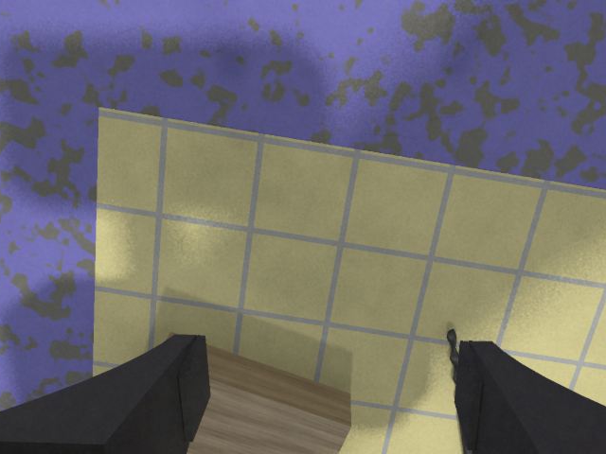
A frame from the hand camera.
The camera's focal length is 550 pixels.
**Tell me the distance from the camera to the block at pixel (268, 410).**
approx. 173mm

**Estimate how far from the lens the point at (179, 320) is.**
approx. 185mm

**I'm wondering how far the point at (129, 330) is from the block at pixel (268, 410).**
approx. 55mm

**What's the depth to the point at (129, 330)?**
approx. 187mm

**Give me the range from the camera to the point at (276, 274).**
approx. 177mm

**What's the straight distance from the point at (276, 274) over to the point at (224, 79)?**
approx. 62mm

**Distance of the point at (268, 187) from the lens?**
approx. 168mm

